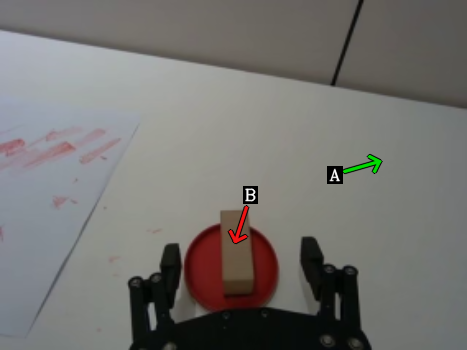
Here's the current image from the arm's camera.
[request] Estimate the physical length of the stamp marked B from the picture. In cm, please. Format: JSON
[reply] {"result_cm": 5.2}
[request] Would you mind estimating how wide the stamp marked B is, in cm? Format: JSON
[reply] {"result_cm": 1.7}
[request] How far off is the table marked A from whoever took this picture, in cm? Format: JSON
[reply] {"result_cm": 26.2}
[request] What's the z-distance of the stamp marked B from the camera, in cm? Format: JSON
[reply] {"result_cm": 17.5}
